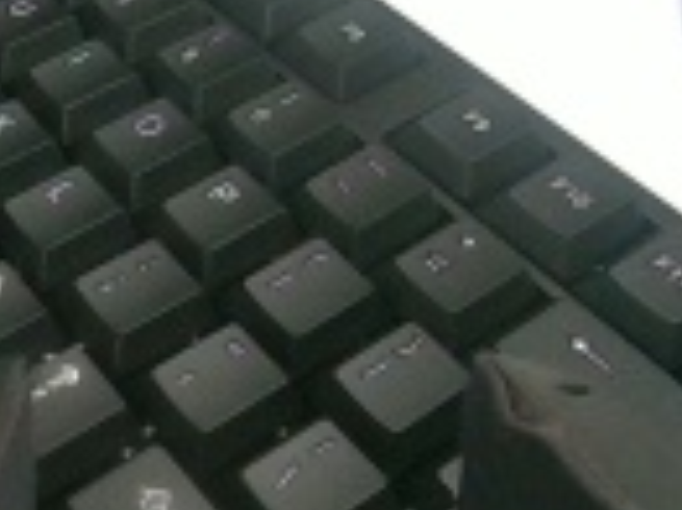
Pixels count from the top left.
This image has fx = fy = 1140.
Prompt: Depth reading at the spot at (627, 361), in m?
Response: The camera sees the spot at (627, 361) at a depth of 0.153 metres.

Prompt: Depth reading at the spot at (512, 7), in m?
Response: The camera sees the spot at (512, 7) at a depth of 0.244 metres.

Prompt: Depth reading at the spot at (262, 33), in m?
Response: The camera sees the spot at (262, 33) at a depth of 0.198 metres.

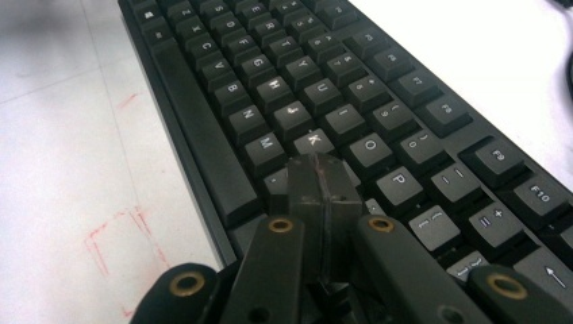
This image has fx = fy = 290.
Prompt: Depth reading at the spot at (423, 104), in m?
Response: The camera sees the spot at (423, 104) at a depth of 0.133 metres.

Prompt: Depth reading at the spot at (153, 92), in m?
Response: The camera sees the spot at (153, 92) at a depth of 0.176 metres.

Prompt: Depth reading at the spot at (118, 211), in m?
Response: The camera sees the spot at (118, 211) at a depth of 0.139 metres.

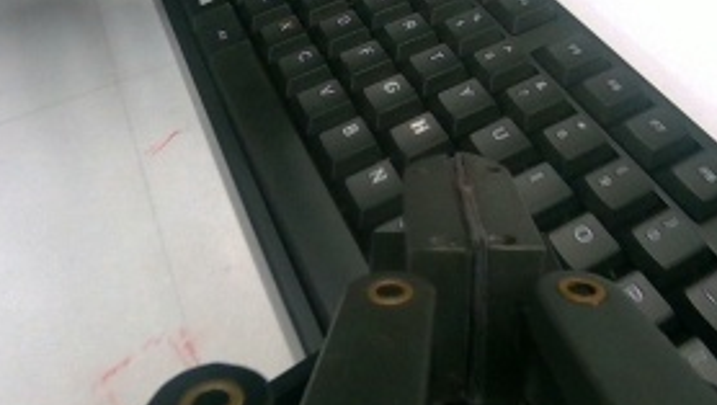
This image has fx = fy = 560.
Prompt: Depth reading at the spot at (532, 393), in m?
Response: The camera sees the spot at (532, 393) at a depth of 0.075 metres.

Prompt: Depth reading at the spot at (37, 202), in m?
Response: The camera sees the spot at (37, 202) at a depth of 0.192 metres.

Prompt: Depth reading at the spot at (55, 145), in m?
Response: The camera sees the spot at (55, 145) at a depth of 0.205 metres.

